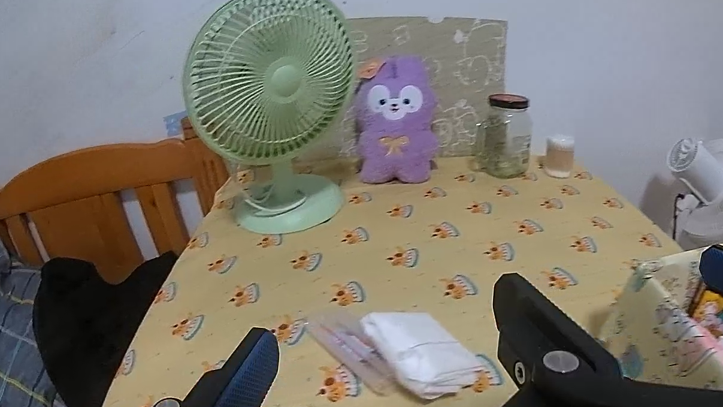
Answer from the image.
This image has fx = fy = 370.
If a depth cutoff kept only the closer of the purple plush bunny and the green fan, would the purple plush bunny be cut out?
yes
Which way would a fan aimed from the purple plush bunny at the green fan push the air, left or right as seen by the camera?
left
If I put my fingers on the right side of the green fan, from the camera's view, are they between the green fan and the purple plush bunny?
yes
